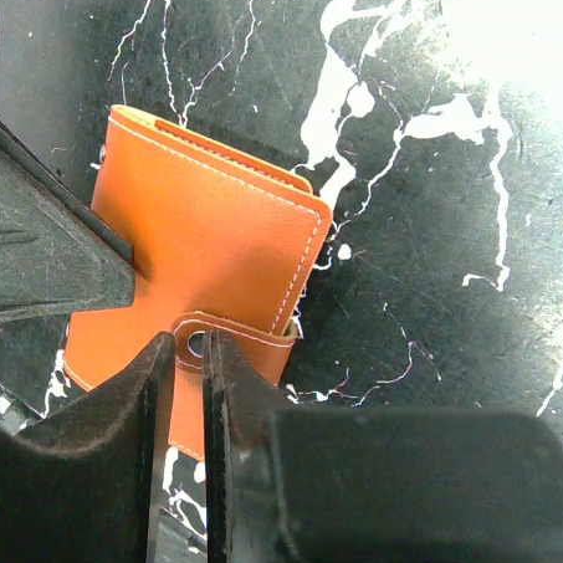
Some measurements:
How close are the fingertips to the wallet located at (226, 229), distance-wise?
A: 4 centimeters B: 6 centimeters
A: 4 centimeters
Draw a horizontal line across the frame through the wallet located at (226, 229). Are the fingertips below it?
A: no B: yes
B: yes
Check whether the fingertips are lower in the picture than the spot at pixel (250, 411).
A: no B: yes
A: no
